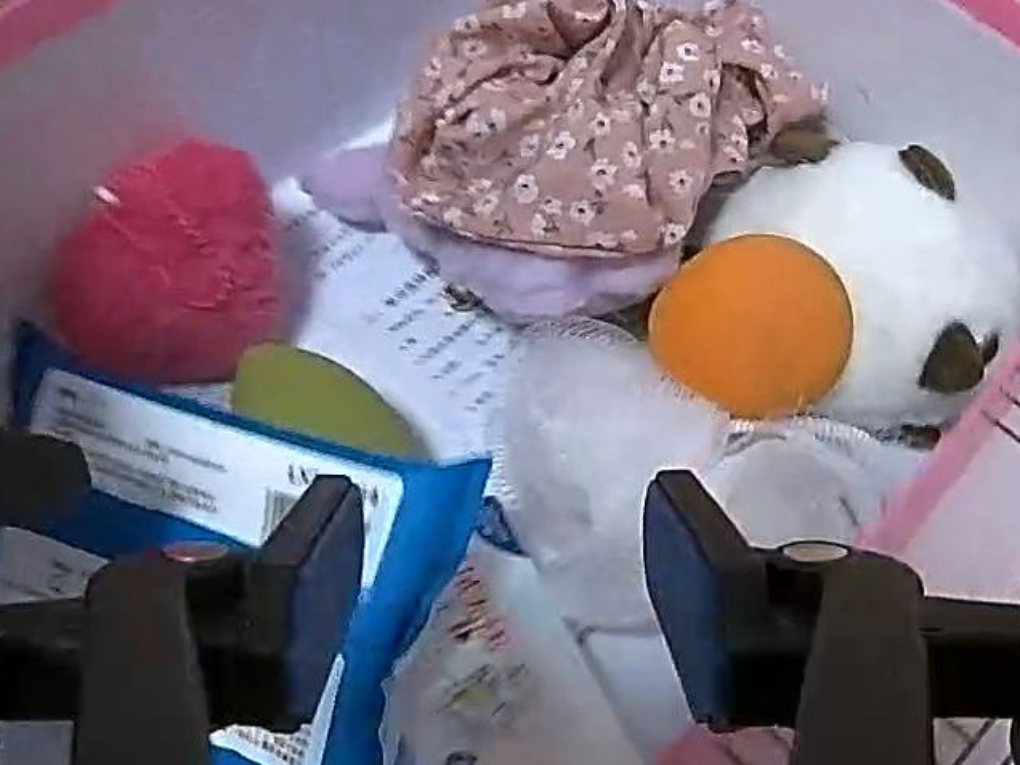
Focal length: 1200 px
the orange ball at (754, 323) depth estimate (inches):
9.7
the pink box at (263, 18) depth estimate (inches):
12.1
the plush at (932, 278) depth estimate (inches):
10.2
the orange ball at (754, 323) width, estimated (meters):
0.042
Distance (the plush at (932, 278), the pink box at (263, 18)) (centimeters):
18.1
